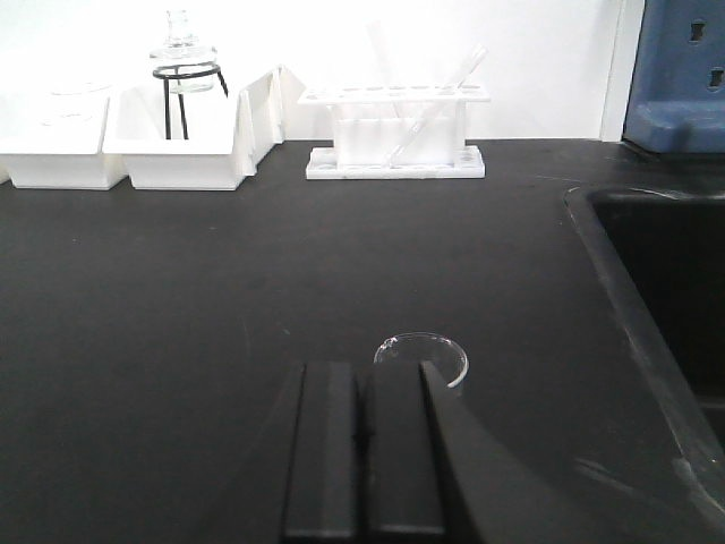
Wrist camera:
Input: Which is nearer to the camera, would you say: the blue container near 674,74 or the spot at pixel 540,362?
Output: the spot at pixel 540,362
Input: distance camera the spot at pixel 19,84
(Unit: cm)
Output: About 73.1 centimetres.
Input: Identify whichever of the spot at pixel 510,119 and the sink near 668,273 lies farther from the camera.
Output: The spot at pixel 510,119 is farther.
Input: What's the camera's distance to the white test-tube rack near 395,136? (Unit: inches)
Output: The camera is 26.6 inches from the white test-tube rack near 395,136.
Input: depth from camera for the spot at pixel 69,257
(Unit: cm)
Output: About 53.0 centimetres from the camera.
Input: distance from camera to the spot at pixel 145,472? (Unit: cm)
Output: Roughly 30.2 centimetres.
